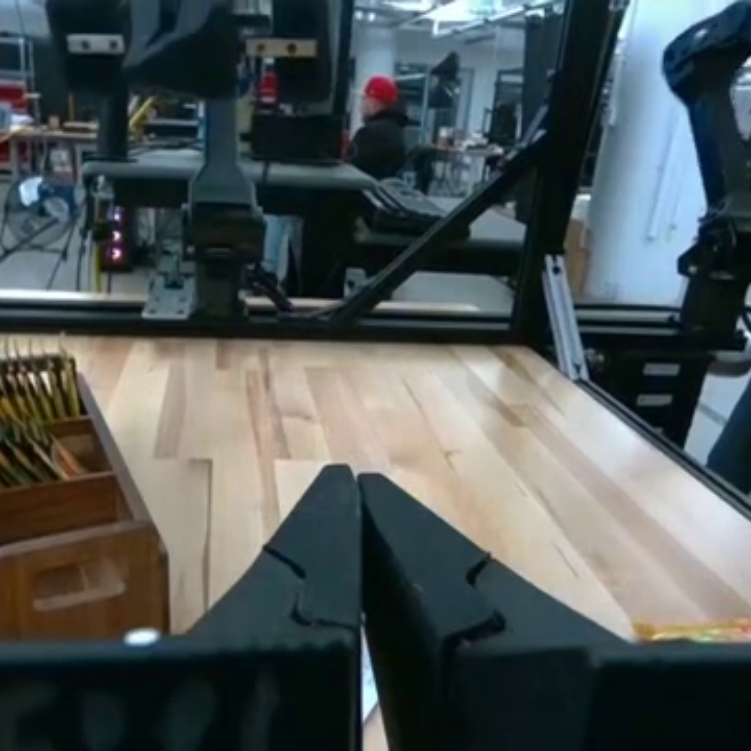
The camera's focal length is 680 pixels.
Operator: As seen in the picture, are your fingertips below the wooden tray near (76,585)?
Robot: Nope
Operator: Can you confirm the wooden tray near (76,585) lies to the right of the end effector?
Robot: Nope
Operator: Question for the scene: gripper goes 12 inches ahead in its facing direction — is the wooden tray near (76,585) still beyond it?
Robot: Nope
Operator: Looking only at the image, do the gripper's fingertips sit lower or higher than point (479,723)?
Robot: Higher
